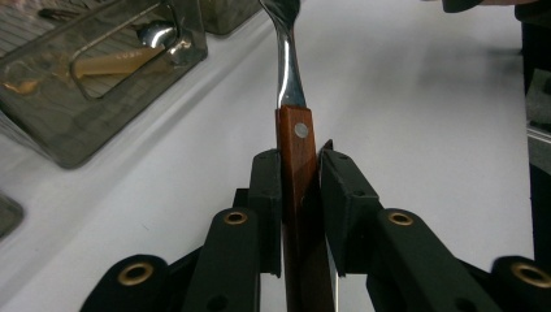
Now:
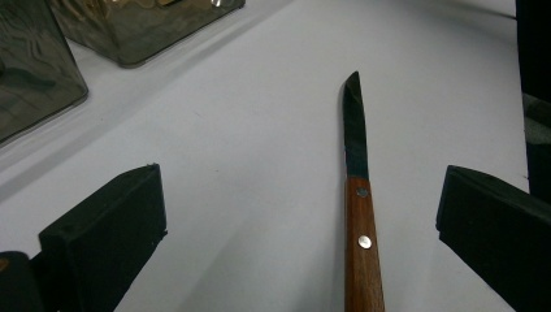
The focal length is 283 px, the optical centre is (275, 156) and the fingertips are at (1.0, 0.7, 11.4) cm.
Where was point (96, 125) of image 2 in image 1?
[31, 259]
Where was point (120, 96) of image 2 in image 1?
[60, 212]
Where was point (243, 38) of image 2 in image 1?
[205, 103]
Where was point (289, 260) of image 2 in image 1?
out of view
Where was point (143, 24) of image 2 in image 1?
[70, 121]
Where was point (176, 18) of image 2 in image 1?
[114, 103]
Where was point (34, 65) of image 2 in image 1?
out of view
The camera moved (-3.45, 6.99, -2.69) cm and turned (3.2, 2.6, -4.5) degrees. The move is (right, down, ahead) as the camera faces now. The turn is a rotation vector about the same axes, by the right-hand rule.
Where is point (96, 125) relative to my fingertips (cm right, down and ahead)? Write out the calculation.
In image 1: (31, 259)
Lens distortion: small
With the camera's turn undone = (31, 259) rotated by (-3.2, -2.6, 4.5) degrees = (-6, 261)
Disparity in y = 261 - 125 = 136 px
Pixels from centre = 261 - 156 = 105 px
Depth = (focal length * move down - pixels from centre * move ahead) / disparity = (283 * 6.99 - 105 * (-2.69)) / 136 = (1978.17 - (-282.45)) / 136 = 2260.62 / 136 = 16.6 cm
Right of the camera = (x - centre x) * depth / focal length = (96 - 275) * 16.6 / 283 = -10.5 cm
Down from the camera = (y - centre y) * depth / focal length = (125 - 156) * 16.6 / 283 = -1.8 cm
From the fingertips = (right, down, depth) - fingertips = (-10.5, -1.8, 16.6) - (1.0, 0.7, 11.4) = (-11.5, -2.5, 5.2) cm
Between the fingers? no
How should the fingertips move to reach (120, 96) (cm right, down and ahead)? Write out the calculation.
In image 1: (60, 212)
Lens distortion: small
With the camera's turn undone = (60, 212) rotated by (-3.2, -2.6, 4.5) degrees = (32, 213)
Disparity in y = 213 - 96 = 117 px
Pixels from centre = 213 - 156 = 57 px
Depth = (focal length * move down - pixels from centre * move ahead) / disparity = (283 * 6.99 - 57 * (-2.69)) / 117 = (1978.17 - (-153.33)) / 117 = 2131.5 / 117 = 18.2 cm
Right of the camera = (x - centre x) * depth / focal length = (120 - 275) * 18.2 / 283 = -10.0 cm
Down from the camera = (y - centre y) * depth / focal length = (96 - 156) * 18.2 / 283 = -3.9 cm
From the fingertips = (right, down, depth) - fingertips = (-10.0, -3.9, 18.2) - (1.0, 0.7, 11.4) = (-11.0, -4.6, 6.8) cm
Between the fingers? no
